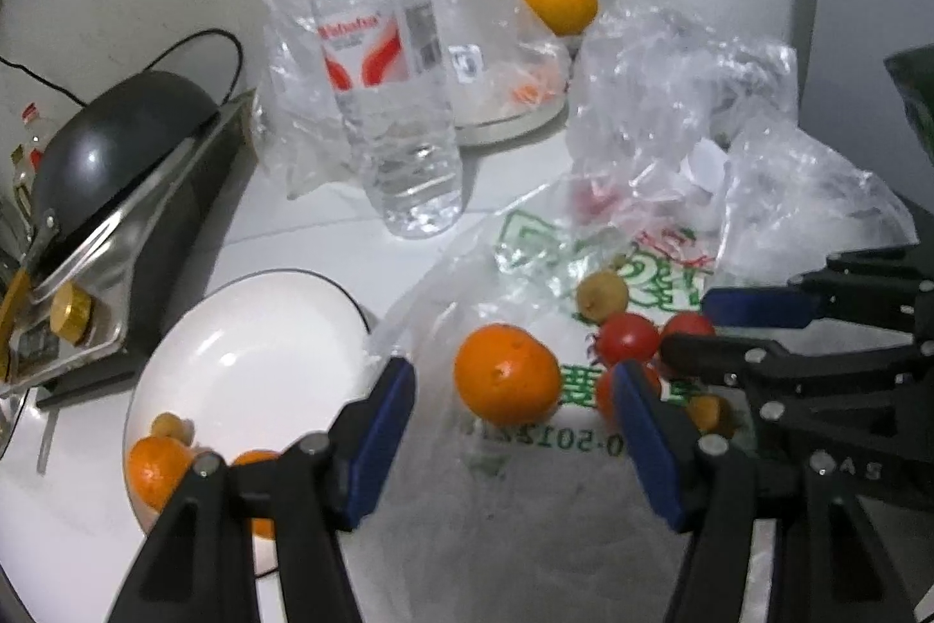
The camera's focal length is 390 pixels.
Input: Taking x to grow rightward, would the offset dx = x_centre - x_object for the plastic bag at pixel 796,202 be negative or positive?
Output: negative
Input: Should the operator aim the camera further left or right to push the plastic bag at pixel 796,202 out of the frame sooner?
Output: left
